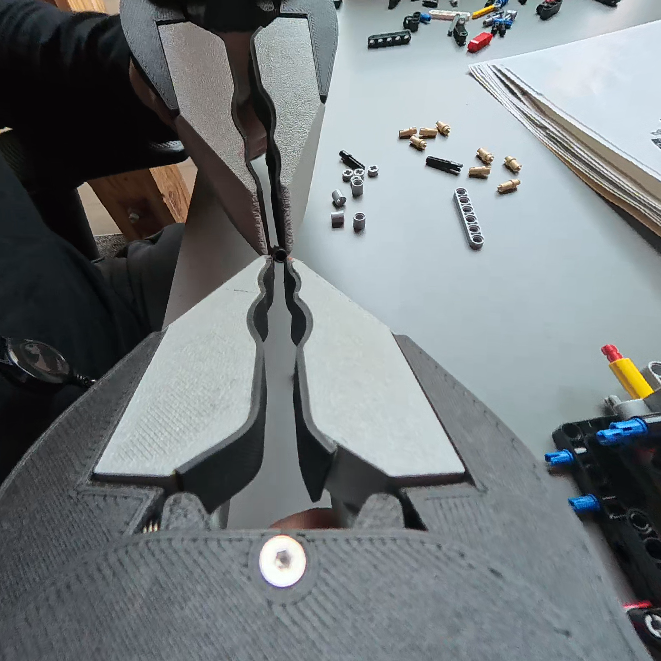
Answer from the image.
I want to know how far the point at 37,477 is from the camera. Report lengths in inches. Approx. 2 in
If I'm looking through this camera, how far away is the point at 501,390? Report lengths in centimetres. Approx. 19 cm
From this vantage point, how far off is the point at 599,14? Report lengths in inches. Approx. 14 in
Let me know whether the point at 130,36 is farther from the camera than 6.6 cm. Yep
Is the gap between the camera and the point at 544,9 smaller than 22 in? Yep
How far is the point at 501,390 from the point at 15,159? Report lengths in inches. Approx. 16 in
